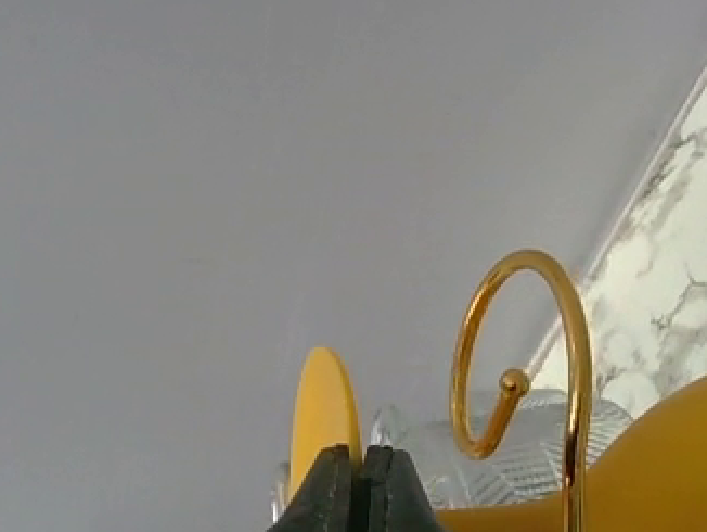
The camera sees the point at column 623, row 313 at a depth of 67 centimeters.
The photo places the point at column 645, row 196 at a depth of 64 centimeters.
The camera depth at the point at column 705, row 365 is 57 centimeters.
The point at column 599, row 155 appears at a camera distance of 63 centimeters.
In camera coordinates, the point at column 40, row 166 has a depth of 54 centimeters.
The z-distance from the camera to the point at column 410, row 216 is 64 centimeters.
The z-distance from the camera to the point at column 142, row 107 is 52 centimeters.
